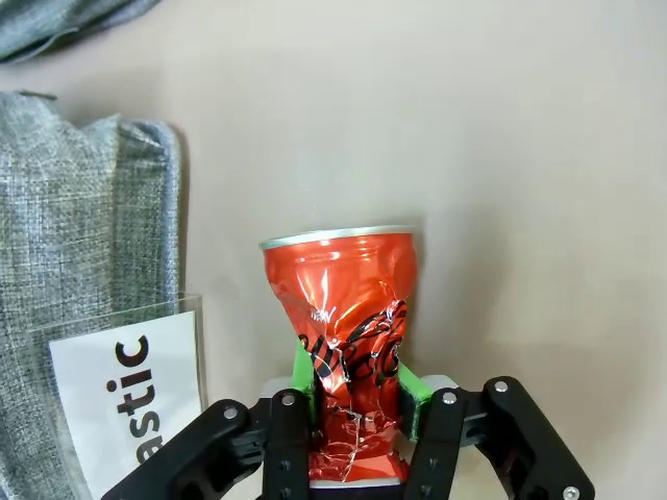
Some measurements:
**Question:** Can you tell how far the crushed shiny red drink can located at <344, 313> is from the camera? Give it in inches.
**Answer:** About 3.9 in.

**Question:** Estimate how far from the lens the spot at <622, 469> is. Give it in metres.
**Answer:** About 0.127 m.

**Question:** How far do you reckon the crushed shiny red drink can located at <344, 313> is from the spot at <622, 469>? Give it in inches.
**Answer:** About 6.7 in.

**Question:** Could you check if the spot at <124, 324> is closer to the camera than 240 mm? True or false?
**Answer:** True.

